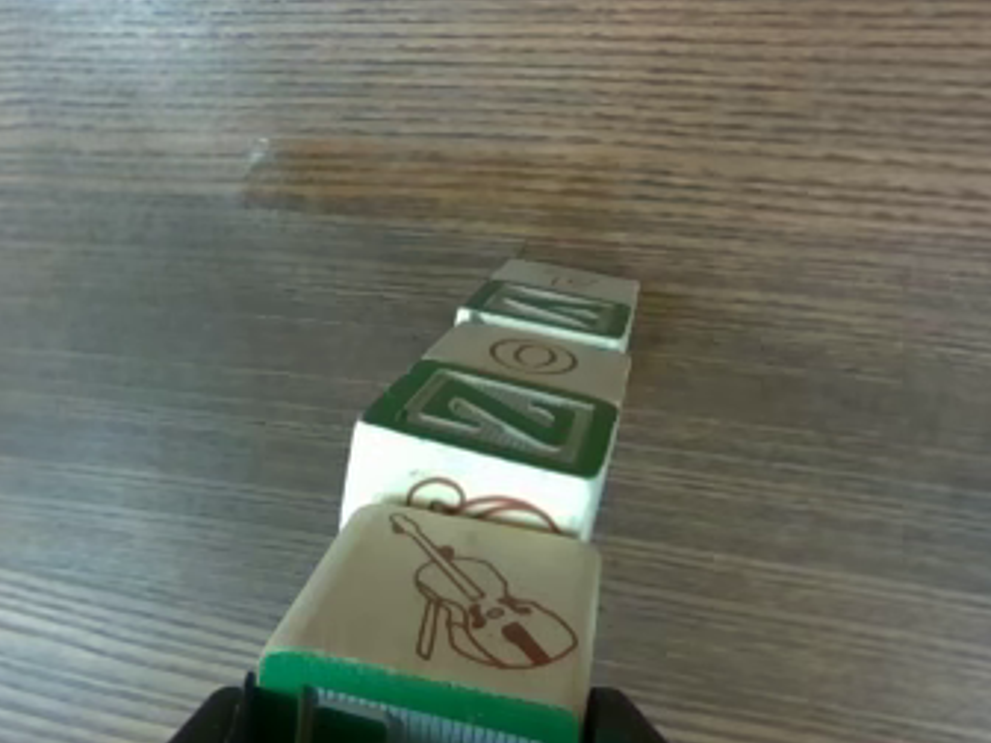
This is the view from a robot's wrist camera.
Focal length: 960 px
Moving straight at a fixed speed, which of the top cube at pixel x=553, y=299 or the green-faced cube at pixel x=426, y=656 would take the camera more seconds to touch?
The top cube
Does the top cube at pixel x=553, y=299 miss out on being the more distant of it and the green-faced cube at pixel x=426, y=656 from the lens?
No
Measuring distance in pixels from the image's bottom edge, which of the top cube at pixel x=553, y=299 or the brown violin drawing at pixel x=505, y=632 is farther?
The top cube
